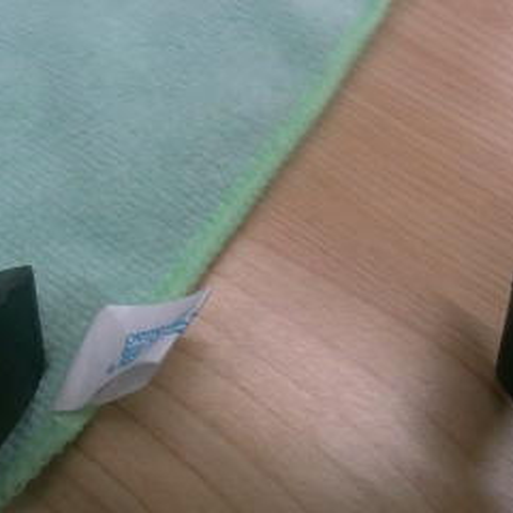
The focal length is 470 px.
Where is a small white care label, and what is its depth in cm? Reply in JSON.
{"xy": [133, 334], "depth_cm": 8.5}
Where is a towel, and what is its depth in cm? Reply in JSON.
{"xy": [60, 135], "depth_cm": 12.1}
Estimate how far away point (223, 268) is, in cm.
10.8
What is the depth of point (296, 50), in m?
0.13
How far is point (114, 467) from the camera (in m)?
0.09
